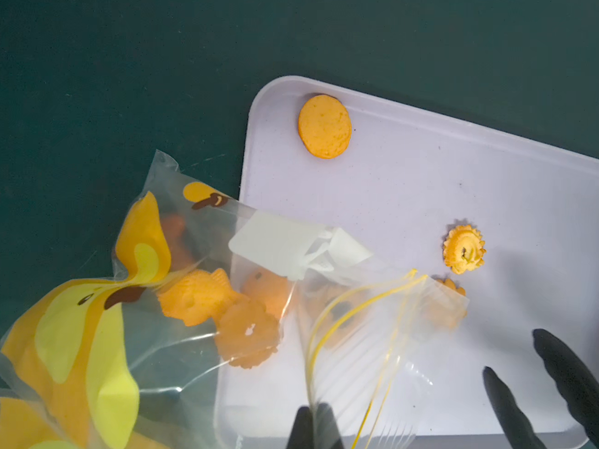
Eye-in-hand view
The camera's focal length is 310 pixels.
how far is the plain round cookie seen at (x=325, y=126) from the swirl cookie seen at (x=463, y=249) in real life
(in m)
0.154 m
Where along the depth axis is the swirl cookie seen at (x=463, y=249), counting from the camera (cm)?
27.0 cm
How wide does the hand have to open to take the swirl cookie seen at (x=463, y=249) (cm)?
3.9 cm
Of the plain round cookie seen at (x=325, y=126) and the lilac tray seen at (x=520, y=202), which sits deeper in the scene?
the lilac tray
